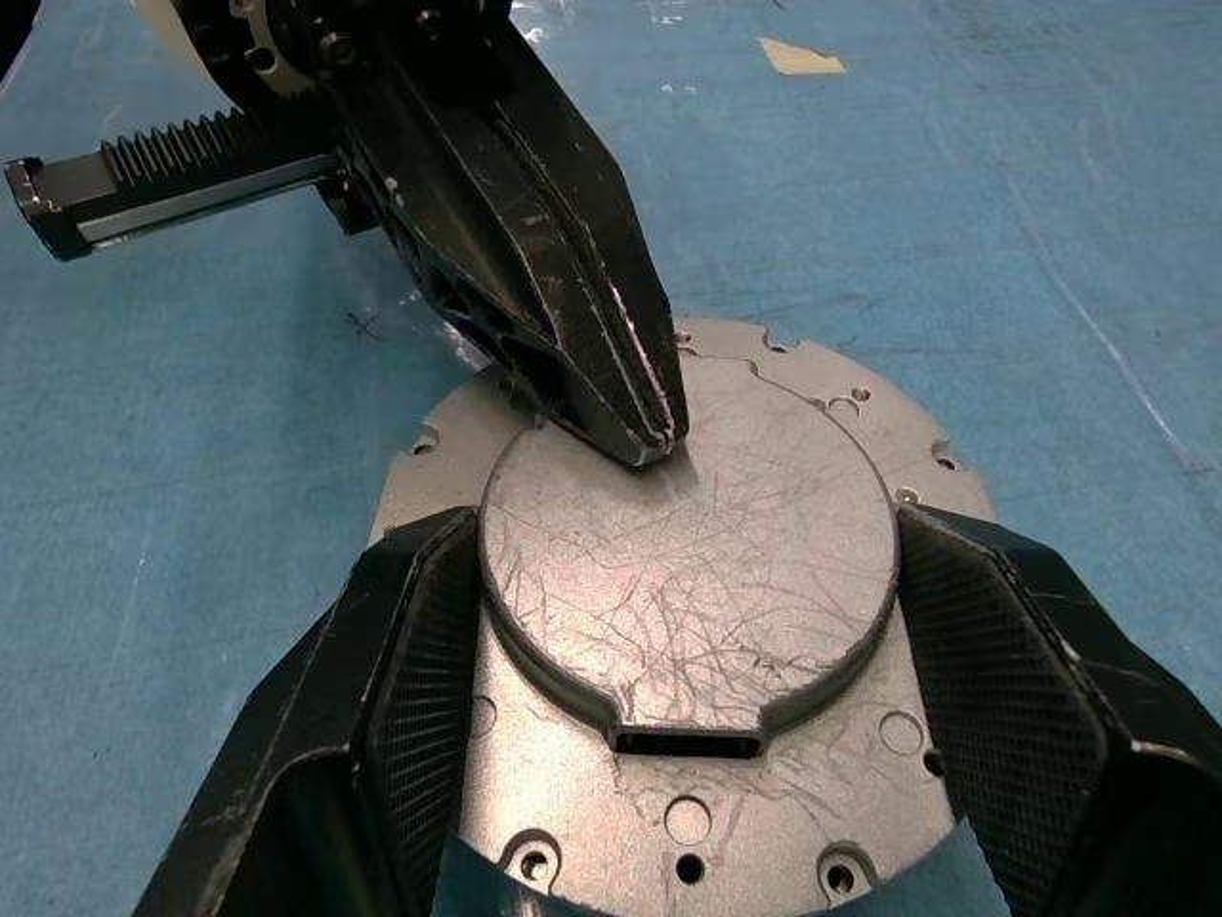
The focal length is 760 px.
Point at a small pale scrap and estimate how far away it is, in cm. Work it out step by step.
Pixel: (791, 62)
Endpoints: (766, 53), (842, 73)
Size in the image = sqrt((842 - 766)**2 + (73 - 53)**2) = 79 px
True size ~ 2.5 cm
Distance = focal length * true size / size in the image = 760 * 2.5 / 79 = 24.1 cm
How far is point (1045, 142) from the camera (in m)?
0.211
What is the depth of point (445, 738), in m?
0.079
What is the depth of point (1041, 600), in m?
0.071
